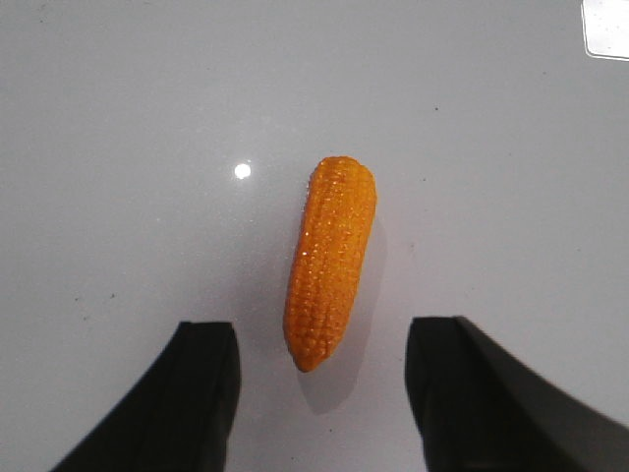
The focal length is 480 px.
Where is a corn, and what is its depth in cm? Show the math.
Pixel: (339, 211)
Endpoints: (306, 371), (350, 158)
Span in pixels = sqrt((350 - 306)^2 + (371 - 158)^2) = 217 px
Real span ≈ 13.3 cm
Distance = focal length * real span / span in pixels = 480 * 13.3 / 217 = 29.4 cm
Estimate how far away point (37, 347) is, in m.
0.306
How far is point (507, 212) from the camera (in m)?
0.336
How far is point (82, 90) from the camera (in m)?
0.393
